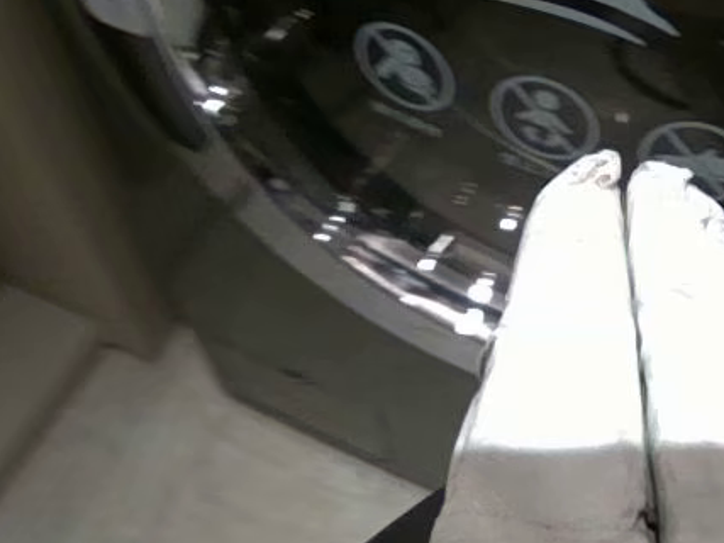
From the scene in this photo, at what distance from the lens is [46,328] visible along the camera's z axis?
1141mm

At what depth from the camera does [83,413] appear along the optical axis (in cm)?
116.7

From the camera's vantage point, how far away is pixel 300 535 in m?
1.06

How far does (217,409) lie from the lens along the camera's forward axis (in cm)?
114.1

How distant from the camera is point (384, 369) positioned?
2.868 feet

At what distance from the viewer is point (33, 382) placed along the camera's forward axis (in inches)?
44.84

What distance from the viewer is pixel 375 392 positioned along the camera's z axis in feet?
3.03

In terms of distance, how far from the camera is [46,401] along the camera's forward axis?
1.16 meters

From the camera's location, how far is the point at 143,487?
3.636ft
